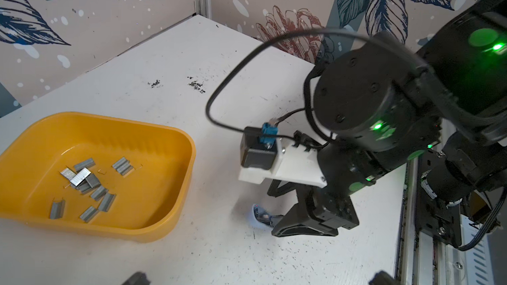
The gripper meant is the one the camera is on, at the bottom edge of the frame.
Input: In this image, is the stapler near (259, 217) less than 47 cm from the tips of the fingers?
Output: yes
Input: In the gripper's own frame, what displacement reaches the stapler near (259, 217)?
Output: 0.4 cm to the right / 13.3 cm down / 18.7 cm forward
